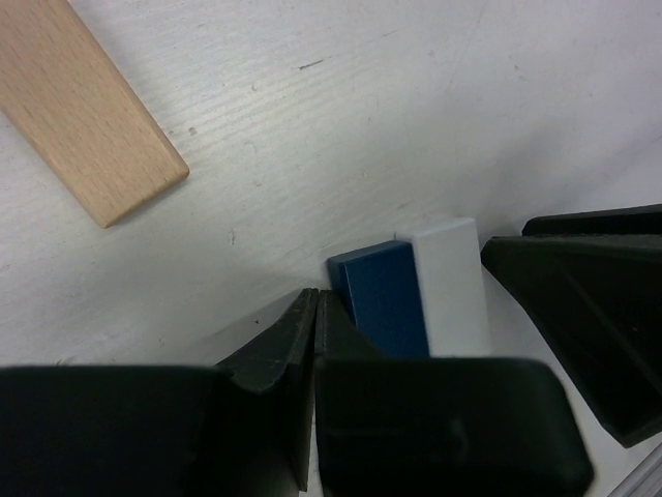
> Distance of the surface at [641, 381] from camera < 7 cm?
nope
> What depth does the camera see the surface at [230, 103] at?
13.6 cm
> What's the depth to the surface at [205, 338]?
14.2 cm
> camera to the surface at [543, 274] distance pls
15.8 cm
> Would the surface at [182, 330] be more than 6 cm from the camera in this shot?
yep
